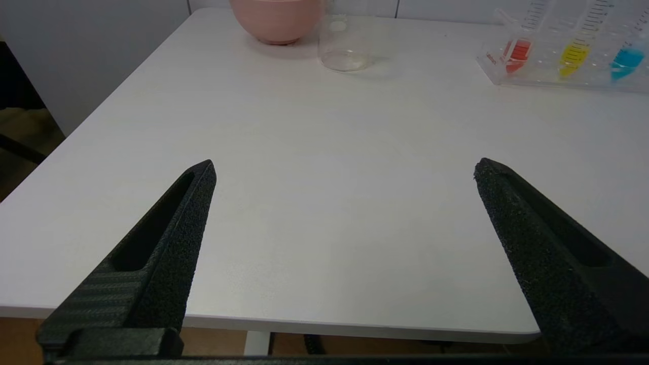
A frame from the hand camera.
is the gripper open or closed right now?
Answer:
the gripper is open.
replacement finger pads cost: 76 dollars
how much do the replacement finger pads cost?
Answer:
76 dollars
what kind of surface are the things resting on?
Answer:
a plain white tabletop
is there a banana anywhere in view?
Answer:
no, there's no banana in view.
How far away from the viewer does pixel (x=430, y=95) sit, in cm?
Answer:
41 centimetres
